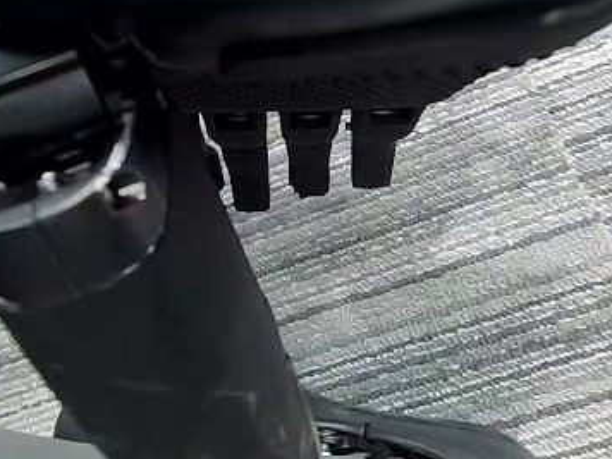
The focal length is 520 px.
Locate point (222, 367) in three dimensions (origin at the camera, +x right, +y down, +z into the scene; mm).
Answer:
(-12, 19, 73)

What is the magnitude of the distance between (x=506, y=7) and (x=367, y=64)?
0.049 feet

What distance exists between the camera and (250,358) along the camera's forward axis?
0.08 meters

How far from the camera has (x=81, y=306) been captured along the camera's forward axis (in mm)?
58

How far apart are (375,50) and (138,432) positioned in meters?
0.06

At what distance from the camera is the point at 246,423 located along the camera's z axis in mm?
80

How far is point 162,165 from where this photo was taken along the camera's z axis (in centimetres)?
6.0

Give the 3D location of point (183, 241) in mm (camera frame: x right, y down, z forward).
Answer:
(-15, 1, 63)

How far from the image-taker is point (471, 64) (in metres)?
0.06

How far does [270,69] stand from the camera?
0.06 meters

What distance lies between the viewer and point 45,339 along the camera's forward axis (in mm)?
60

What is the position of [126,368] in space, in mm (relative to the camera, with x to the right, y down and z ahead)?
(-23, 18, 65)

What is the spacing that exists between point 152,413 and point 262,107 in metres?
0.04

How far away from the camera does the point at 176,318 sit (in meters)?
0.07

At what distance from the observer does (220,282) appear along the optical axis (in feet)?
0.23

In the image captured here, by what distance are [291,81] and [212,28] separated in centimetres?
1.4

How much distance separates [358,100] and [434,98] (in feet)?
0.03

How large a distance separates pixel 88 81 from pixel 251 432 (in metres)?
0.06
